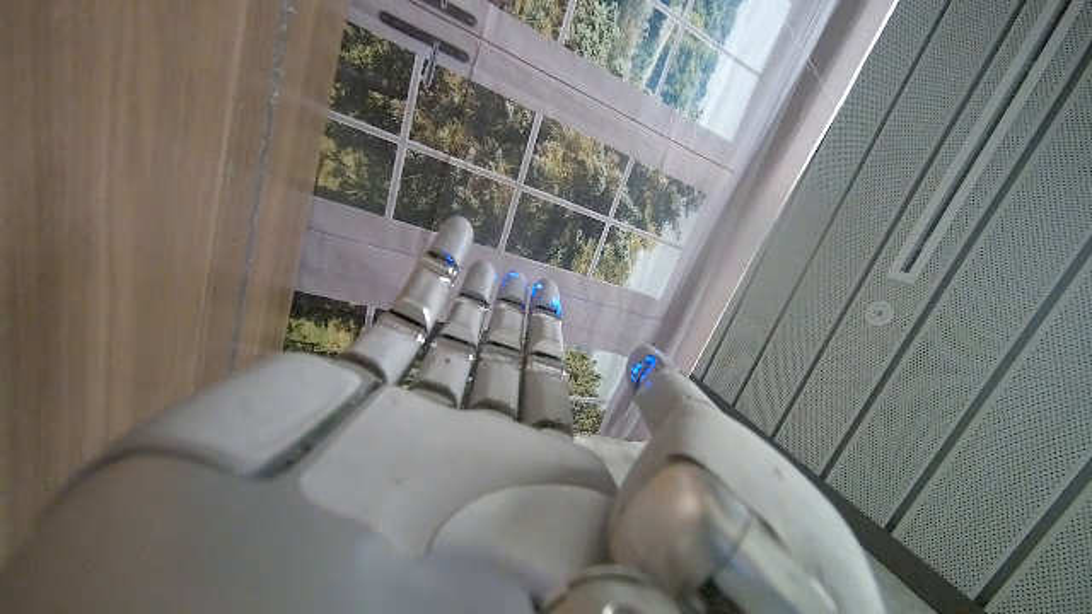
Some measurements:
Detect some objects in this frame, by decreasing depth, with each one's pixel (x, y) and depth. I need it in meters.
1. grey perforated metal panel: [847, 142]; 1.397 m
2. grey perforated metal panel: [864, 348]; 1.214 m
3. grey perforated metal panel: [951, 67]; 1.176 m

